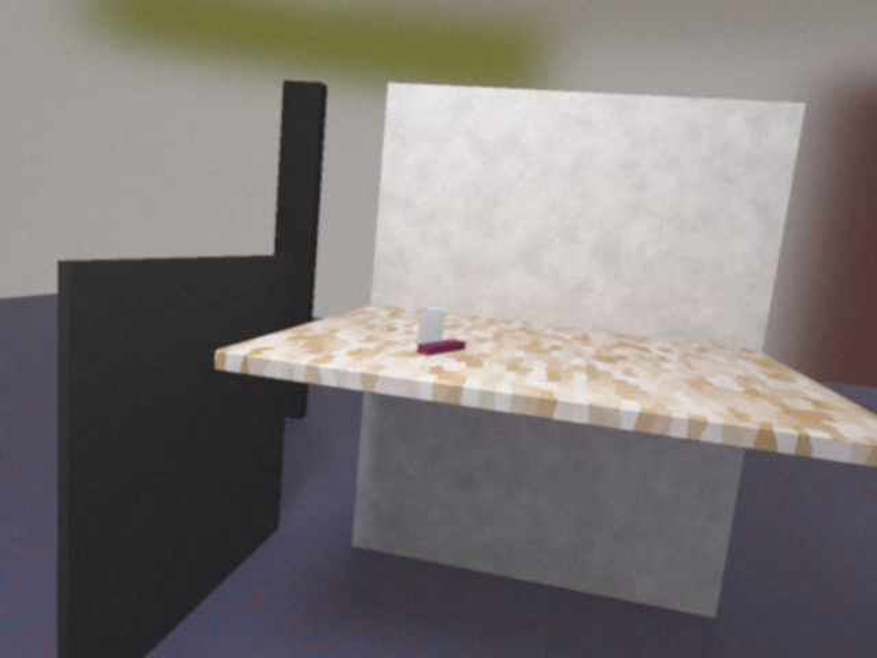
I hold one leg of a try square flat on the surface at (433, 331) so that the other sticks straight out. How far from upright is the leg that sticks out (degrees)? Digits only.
90
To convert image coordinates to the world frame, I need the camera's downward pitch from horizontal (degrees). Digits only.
9
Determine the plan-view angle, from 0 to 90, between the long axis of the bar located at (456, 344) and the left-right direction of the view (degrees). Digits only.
54
